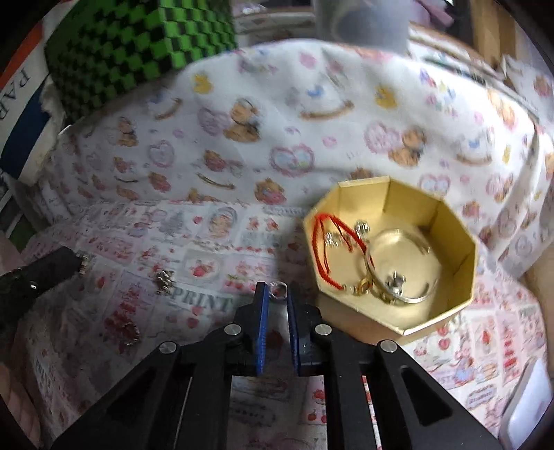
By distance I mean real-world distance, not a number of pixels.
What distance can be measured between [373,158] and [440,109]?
0.228ft

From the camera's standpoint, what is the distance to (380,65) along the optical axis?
90mm

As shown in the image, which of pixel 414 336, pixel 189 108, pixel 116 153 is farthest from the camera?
pixel 116 153

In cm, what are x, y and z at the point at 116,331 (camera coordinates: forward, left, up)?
(12.2, 13.0, -7.9)

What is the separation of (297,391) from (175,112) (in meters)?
0.219

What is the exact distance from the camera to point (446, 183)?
141 mm

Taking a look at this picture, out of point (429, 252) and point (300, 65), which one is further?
point (429, 252)

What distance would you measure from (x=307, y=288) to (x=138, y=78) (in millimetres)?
200

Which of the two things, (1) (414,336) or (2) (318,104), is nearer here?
(1) (414,336)

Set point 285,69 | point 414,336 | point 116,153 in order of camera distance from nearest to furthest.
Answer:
point 414,336 < point 285,69 < point 116,153

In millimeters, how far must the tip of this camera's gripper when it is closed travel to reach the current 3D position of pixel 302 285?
22

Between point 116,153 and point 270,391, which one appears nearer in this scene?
point 270,391

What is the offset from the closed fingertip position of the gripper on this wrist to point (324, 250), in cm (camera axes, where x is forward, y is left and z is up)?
(2.8, -3.4, 2.4)

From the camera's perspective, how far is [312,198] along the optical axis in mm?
190

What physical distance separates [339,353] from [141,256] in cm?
18.7

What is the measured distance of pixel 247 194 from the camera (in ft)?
0.664

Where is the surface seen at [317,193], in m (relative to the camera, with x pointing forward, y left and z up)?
(0.185, -0.036, 0.036)

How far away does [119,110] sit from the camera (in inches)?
5.46

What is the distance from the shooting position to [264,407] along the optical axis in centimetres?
9.0

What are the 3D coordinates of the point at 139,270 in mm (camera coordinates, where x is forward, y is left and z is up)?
(161, 124, -33)

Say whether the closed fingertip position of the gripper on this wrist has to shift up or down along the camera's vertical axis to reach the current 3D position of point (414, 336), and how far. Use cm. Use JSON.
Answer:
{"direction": "down", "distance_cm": 2.0}

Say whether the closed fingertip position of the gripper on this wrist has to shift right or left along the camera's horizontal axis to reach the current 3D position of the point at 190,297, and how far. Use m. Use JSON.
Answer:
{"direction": "left", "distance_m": 0.065}

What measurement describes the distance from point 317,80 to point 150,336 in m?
0.213

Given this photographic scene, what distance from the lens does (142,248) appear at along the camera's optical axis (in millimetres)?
179

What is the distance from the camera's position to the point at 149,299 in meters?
0.143

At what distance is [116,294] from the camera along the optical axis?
14.4 cm

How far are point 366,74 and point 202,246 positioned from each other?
0.601 feet
